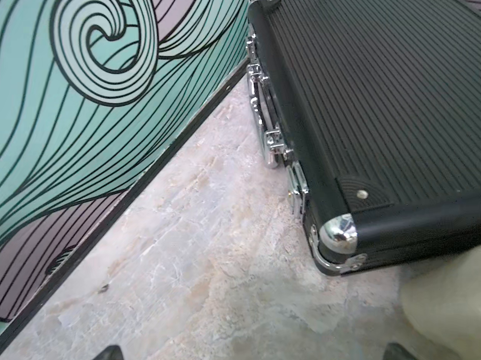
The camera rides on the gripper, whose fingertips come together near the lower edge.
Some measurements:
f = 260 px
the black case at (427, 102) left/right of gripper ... Right
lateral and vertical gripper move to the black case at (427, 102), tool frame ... 0.120m to the right; 0.066m up
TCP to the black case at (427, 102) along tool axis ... 0.126m
